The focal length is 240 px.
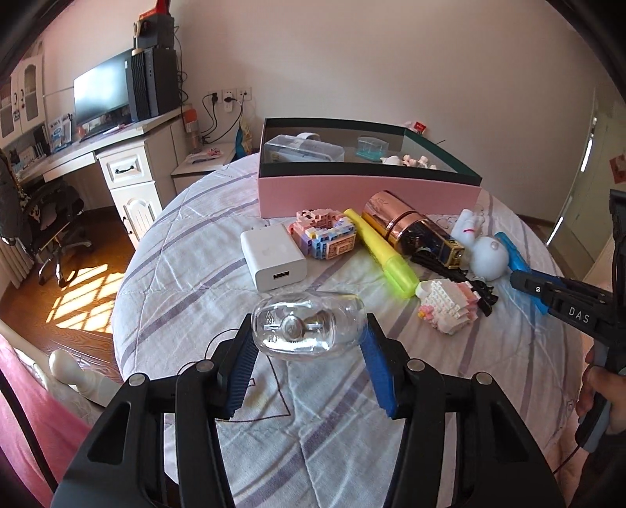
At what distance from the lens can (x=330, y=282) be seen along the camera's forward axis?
7.19 inches

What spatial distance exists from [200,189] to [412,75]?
1.460m

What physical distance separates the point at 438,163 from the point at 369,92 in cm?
113.5

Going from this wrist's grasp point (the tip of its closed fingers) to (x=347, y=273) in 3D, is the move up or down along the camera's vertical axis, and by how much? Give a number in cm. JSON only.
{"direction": "up", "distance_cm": 2.2}

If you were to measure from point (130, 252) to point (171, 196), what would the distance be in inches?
20.77

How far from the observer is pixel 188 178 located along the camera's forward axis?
1.026m

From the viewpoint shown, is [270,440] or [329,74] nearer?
[270,440]

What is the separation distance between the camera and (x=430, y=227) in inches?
7.63

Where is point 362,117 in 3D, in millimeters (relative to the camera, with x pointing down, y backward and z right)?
(-829, -1232, 325)

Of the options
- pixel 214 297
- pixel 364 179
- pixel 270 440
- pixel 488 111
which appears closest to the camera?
pixel 270 440

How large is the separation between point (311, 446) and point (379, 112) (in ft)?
5.035

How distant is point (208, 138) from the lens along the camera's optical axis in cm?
122.3

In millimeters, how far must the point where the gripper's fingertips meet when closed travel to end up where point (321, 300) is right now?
18

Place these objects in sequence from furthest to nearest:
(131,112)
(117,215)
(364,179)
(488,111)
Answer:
1. (117,215)
2. (488,111)
3. (131,112)
4. (364,179)

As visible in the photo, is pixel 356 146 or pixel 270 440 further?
pixel 356 146

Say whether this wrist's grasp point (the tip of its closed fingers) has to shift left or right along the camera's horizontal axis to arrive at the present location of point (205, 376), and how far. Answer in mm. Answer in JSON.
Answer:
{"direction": "left", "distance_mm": 33}

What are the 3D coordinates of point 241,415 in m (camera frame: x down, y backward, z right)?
(0.086, -0.106, -0.036)

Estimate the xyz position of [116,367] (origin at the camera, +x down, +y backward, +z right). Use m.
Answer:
(0.470, -0.702, -0.817)

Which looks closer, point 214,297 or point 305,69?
point 214,297

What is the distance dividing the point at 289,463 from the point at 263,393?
0.141ft

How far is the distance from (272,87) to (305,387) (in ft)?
4.632

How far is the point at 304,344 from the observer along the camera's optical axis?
0.105 metres

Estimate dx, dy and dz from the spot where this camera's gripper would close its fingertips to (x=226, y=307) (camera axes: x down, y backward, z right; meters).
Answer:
(0.000, -0.028, -0.057)

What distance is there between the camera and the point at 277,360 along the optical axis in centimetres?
13.3

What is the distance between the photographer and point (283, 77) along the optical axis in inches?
41.31

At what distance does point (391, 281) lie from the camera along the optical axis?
0.181m

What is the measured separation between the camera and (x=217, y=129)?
119.6 centimetres
